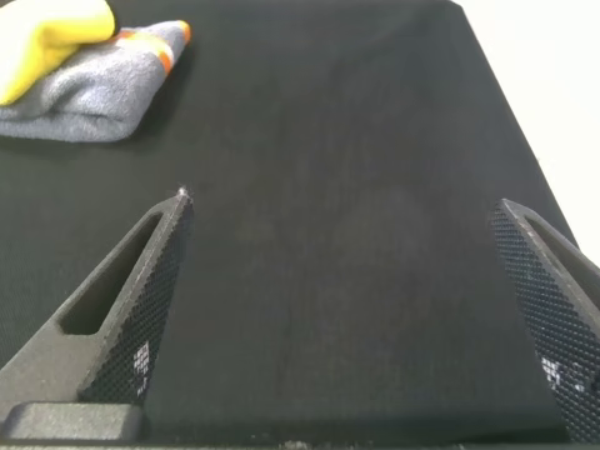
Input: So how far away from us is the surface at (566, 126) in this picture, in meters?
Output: 0.403 meters
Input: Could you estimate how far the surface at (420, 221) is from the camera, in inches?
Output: 14.0 inches
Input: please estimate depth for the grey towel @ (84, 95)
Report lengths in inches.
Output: 15.3 inches
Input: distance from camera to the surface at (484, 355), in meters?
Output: 0.283 meters
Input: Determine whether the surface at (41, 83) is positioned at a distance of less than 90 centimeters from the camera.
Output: Yes
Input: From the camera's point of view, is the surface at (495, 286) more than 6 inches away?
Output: Yes
